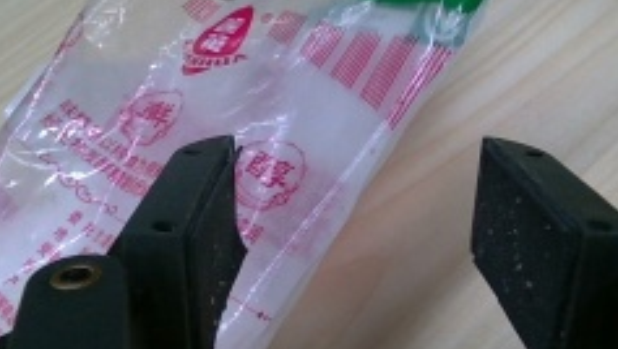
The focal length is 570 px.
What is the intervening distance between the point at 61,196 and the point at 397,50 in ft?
0.307

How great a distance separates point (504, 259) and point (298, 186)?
5.6cm

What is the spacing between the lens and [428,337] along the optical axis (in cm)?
14.6

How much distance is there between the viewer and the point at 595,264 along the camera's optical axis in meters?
0.074

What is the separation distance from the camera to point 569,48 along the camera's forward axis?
18.1 centimetres

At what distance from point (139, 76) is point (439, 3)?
87mm

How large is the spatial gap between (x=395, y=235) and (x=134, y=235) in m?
0.103

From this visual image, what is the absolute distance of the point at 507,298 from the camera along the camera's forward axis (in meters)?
0.094

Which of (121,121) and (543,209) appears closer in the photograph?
(543,209)

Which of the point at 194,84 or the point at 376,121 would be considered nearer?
the point at 376,121

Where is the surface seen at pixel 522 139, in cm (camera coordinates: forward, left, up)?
(16.8, -6.4, 1.1)

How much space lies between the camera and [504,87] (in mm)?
180

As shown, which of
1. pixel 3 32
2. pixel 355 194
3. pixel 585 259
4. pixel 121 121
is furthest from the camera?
pixel 3 32

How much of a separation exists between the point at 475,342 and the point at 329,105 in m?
0.071

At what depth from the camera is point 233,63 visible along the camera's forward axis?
16.1cm

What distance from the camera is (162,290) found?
2.95 inches

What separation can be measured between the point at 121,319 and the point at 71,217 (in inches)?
3.52

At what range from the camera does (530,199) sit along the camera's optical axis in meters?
0.085

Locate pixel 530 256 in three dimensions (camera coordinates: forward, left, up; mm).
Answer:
(85, -34, -13)

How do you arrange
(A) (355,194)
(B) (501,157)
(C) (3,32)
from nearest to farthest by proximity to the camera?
1. (B) (501,157)
2. (A) (355,194)
3. (C) (3,32)

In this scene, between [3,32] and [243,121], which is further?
[3,32]

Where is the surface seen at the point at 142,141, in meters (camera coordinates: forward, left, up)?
(0.155, 0.045, 0.009)

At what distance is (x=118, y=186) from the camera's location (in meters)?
0.147
